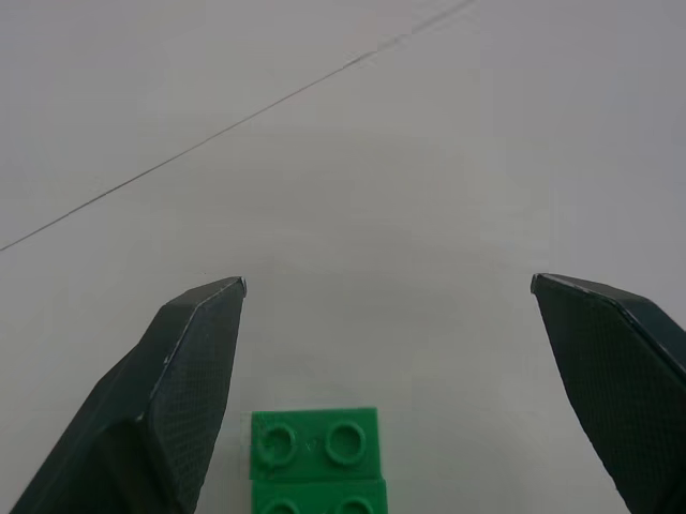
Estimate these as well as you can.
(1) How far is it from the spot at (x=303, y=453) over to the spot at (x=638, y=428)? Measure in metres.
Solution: 0.070 m.
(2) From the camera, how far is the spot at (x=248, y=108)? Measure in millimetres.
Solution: 210 mm.
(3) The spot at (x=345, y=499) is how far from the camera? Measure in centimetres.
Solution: 9.7 cm.
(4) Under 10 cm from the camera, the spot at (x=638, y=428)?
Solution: Yes.
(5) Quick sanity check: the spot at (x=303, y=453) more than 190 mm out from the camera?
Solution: No.
